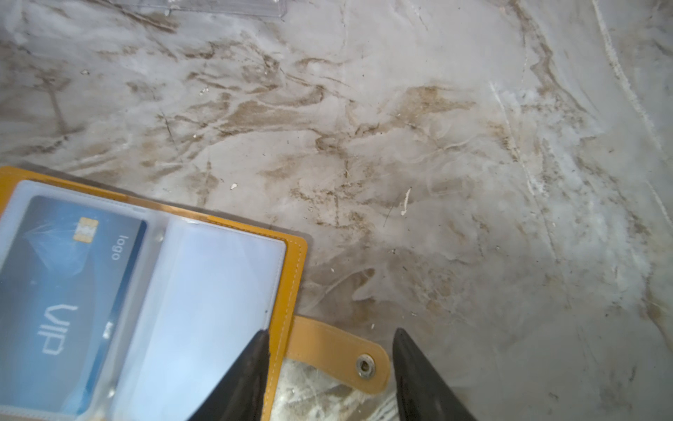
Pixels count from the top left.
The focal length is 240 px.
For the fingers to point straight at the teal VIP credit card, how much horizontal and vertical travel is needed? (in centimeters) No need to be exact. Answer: left: 13; up: 1
